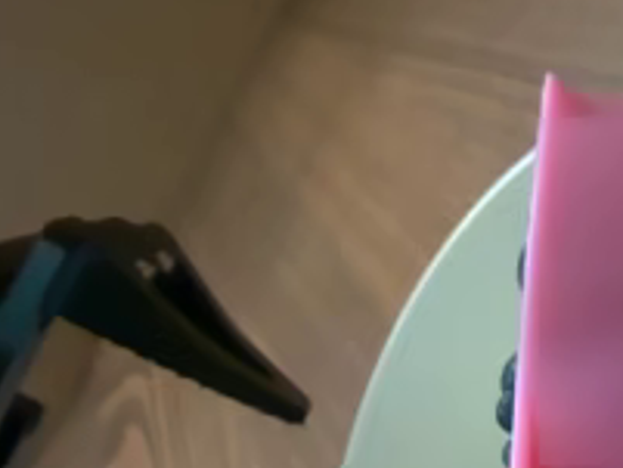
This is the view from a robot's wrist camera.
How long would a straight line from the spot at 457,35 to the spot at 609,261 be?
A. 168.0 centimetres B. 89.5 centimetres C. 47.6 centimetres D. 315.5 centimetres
C
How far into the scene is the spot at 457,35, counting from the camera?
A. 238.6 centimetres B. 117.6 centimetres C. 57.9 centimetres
C
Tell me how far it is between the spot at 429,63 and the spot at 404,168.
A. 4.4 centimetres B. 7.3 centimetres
B
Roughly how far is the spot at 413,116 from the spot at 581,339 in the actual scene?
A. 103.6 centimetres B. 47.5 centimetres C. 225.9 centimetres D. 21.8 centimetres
B
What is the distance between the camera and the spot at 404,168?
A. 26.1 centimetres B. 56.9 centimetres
B
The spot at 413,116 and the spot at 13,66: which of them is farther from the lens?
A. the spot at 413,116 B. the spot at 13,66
B
